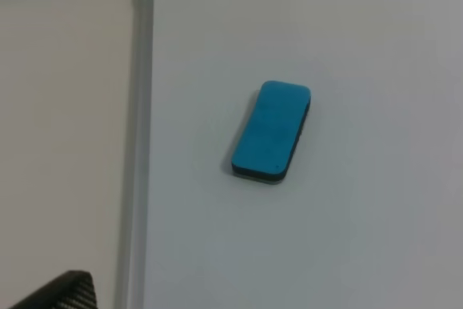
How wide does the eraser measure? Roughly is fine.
0.05 m
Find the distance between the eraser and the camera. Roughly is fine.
0.41 m
